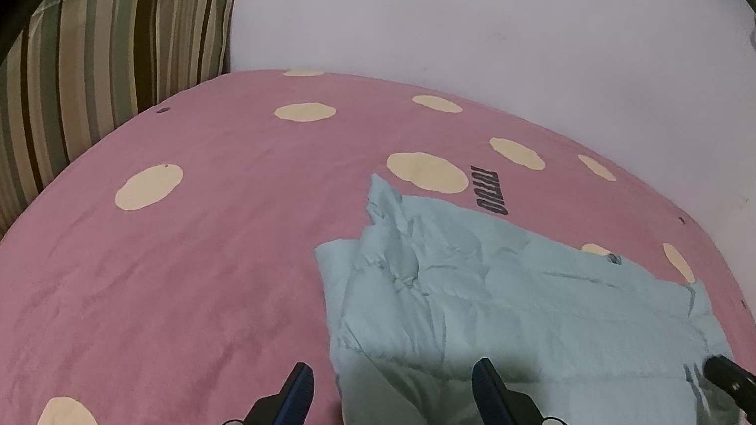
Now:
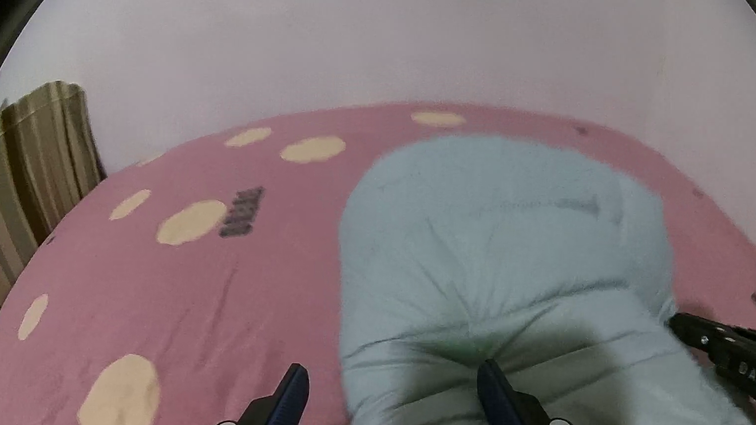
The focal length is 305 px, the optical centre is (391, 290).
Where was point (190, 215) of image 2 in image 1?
[424, 163]
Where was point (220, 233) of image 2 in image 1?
[477, 202]
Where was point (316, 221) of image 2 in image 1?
[557, 232]
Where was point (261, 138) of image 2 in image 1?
[454, 113]
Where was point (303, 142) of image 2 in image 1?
[506, 141]
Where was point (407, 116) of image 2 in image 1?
[576, 156]
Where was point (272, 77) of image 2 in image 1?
[463, 58]
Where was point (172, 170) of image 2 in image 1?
[353, 98]
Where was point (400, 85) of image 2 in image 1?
[566, 120]
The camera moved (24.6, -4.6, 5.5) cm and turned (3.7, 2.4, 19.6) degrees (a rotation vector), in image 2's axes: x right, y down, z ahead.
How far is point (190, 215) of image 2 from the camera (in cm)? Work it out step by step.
Match in image 1: (424, 163)
Lens distortion: too large to triangulate
Depth by eye: about 34.0 cm
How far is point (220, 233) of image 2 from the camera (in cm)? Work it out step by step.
Match in image 1: (477, 202)
Lens distortion: too large to triangulate
Depth by eye: about 30.3 cm
